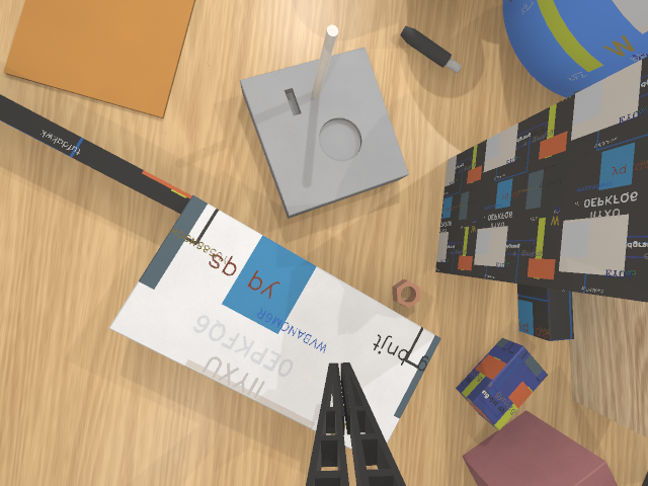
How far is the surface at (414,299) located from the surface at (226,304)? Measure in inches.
4.7 in.
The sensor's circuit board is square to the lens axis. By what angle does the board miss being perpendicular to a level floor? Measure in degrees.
81°.
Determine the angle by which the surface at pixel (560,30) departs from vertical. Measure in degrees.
6°.
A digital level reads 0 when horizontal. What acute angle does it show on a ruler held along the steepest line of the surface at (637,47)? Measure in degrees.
88°.
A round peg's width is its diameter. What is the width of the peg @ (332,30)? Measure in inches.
0.2 in.
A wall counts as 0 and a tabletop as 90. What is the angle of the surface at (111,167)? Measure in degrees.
90°.
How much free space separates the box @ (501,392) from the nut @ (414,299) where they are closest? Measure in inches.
2.6 in.
